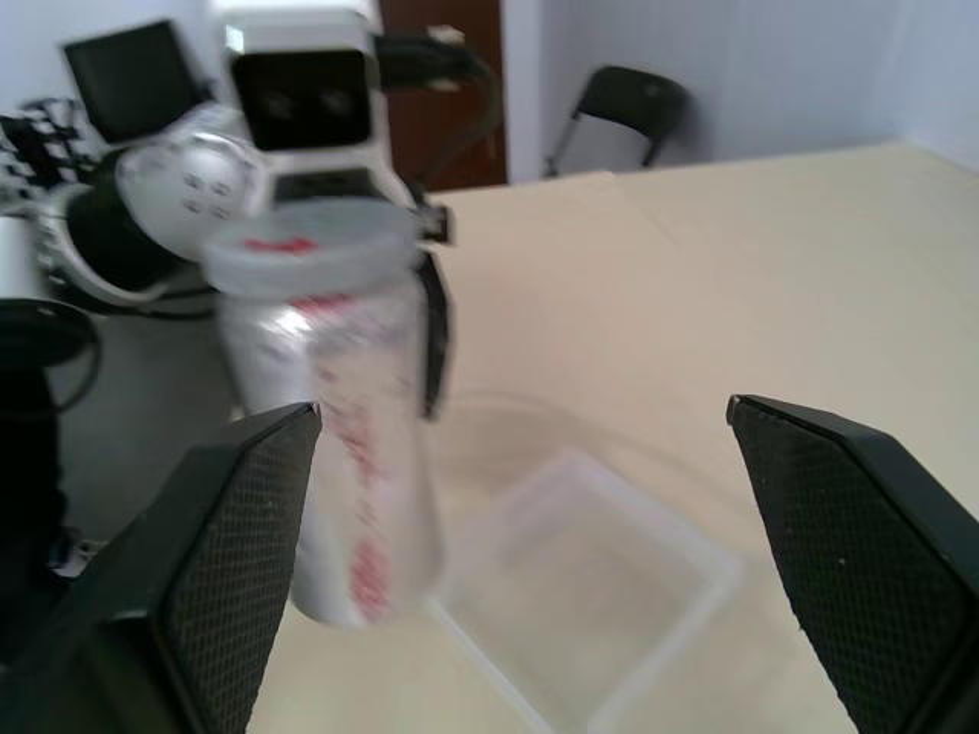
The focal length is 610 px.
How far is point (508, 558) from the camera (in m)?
0.306
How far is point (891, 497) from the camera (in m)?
0.065
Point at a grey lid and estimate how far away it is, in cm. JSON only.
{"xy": [317, 245], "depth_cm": 13.5}
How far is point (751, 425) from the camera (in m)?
0.096
